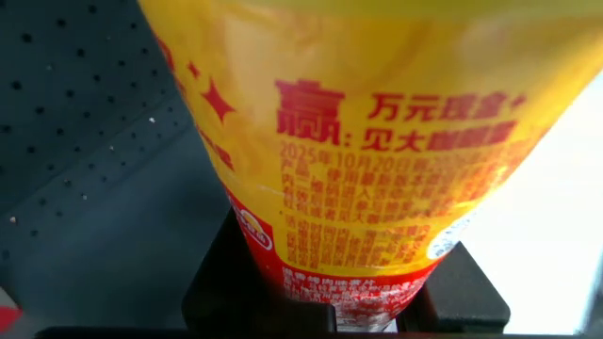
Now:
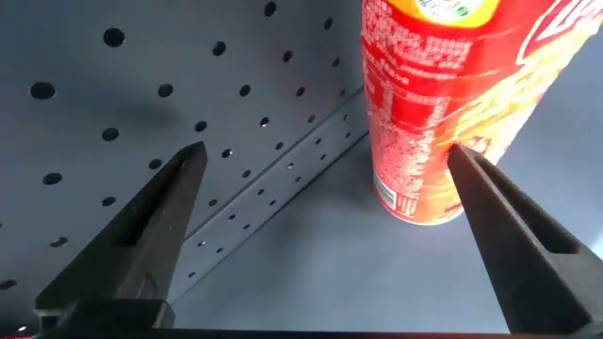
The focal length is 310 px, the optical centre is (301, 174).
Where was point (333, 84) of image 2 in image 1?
[133, 97]
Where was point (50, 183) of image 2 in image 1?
out of view
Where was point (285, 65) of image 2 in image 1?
[95, 81]
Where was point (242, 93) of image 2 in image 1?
[68, 94]
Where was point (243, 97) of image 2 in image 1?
[68, 96]
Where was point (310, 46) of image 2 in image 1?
[111, 73]
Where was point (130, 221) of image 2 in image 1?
out of view
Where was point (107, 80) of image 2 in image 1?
out of view
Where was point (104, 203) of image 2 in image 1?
out of view
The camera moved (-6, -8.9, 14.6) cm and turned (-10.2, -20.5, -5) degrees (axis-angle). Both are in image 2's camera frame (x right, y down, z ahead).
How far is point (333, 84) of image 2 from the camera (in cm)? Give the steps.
In image 1: (133, 97)
Lens distortion: small
Without the rotation = (133, 97) rotated by (10.2, 20.5, 5) degrees = (261, 38)
Disparity in x = 261 - 333 = -72 px
Pixels from centre = 261 - 301 = -40 px
Depth = (focal length * move right - pixels from centre * move ahead) / disparity = (310 * (-6) - (-40) * 14.6) / (-72) = (-1860 - (-584)) / (-72) = -1276 / (-72) = 17.7 cm
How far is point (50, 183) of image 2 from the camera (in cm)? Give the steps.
In image 1: out of view, so can't triangulate
Depth ≈ 10.6 cm
